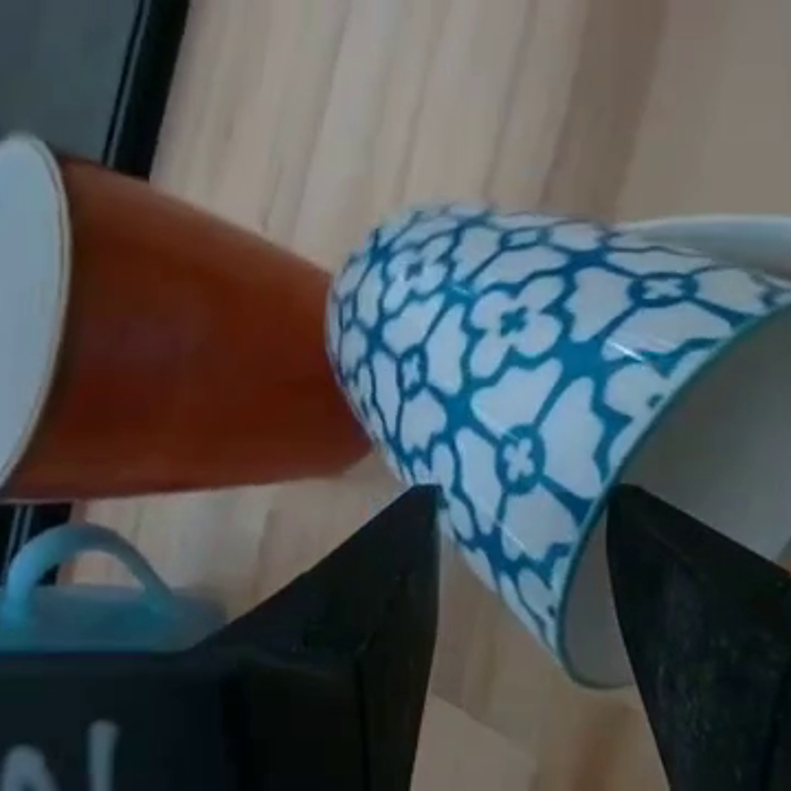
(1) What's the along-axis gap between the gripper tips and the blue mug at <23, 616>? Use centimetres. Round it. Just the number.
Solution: 9
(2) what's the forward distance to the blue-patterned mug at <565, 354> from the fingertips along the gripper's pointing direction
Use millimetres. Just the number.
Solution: 15
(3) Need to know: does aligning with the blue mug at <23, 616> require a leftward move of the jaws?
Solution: Yes
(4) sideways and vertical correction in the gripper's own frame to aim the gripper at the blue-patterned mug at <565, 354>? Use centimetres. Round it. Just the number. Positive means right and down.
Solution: 1, -2
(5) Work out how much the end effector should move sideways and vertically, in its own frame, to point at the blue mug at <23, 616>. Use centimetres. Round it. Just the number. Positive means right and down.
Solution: -15, 9
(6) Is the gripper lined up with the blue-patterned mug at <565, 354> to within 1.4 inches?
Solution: Yes
